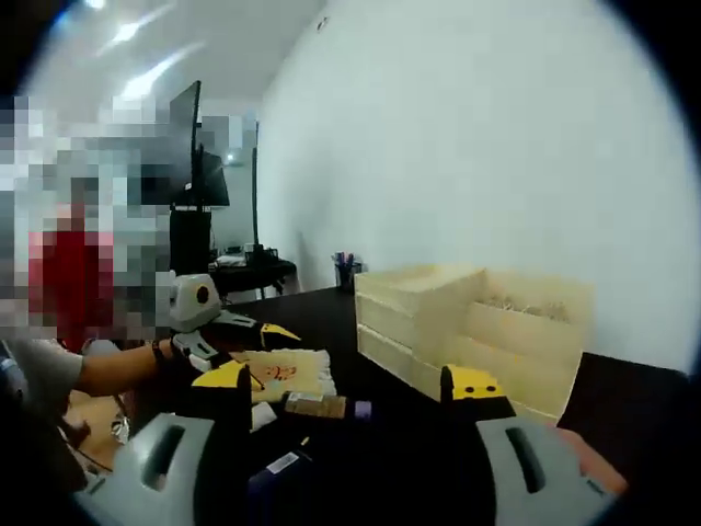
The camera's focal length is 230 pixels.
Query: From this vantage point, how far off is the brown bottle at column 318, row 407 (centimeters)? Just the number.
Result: 22.8
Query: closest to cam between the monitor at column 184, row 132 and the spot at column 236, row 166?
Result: monitor at column 184, row 132
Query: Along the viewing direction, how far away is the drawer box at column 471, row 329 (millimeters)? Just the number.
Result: 336
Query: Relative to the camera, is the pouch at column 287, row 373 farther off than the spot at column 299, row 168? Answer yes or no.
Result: no
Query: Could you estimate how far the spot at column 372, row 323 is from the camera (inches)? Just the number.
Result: 14.1
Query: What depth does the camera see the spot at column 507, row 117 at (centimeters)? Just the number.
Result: 32.5
